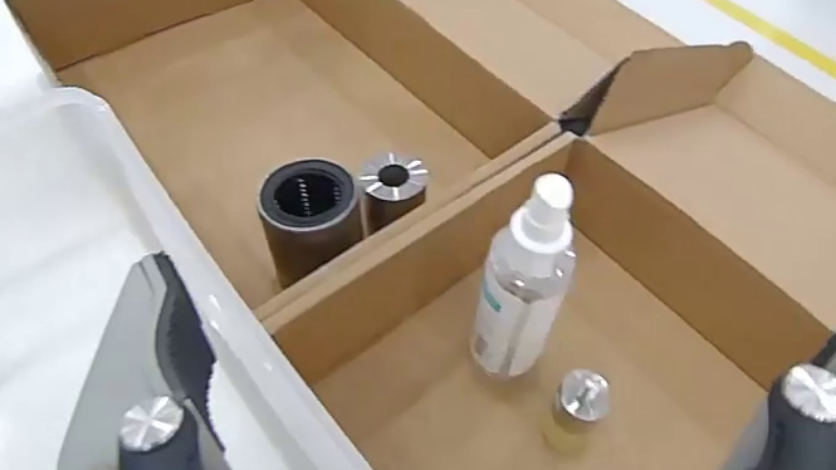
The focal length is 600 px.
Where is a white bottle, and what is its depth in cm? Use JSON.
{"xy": [527, 279], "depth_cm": 25.9}
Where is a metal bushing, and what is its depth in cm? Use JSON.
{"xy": [309, 214], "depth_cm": 32.6}
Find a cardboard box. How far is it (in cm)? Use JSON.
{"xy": [739, 210], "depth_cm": 36.1}
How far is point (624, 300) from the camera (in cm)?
37.1
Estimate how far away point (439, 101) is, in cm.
44.4
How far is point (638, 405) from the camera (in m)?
0.330
